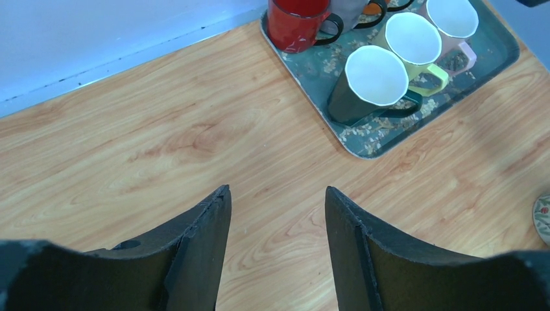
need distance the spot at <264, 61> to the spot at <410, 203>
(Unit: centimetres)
~32.2 centimetres

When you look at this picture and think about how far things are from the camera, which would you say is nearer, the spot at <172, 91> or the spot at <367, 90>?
the spot at <367, 90>

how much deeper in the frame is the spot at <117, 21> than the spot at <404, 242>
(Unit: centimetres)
~29.7 centimetres

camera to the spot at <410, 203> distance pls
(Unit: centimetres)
~43.0 centimetres

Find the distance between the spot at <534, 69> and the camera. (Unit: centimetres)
~55.9 centimetres

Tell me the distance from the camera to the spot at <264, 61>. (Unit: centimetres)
~45.8 centimetres

